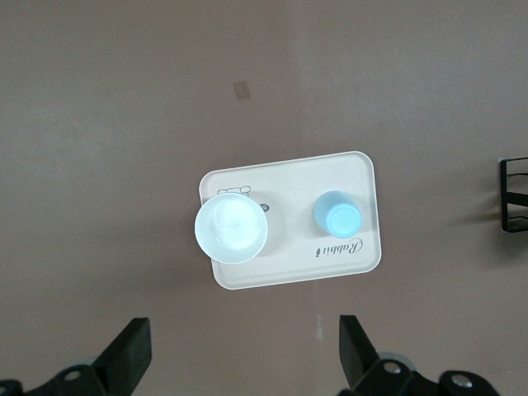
> Where is the white bowl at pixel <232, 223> left-right relative to the gripper fingers, and how far? No need to be exact.
Left by 5 cm.
> Give the two-axis move, ignoring depth, that centers the gripper on the light blue cup at pixel <336, 212>. No need to be exact.
Right by 11 cm, up by 2 cm.
> find the forward offset of the light blue cup at pixel <336, 212> from the fingertips along the approach axis
No need to be exact.
32 cm.
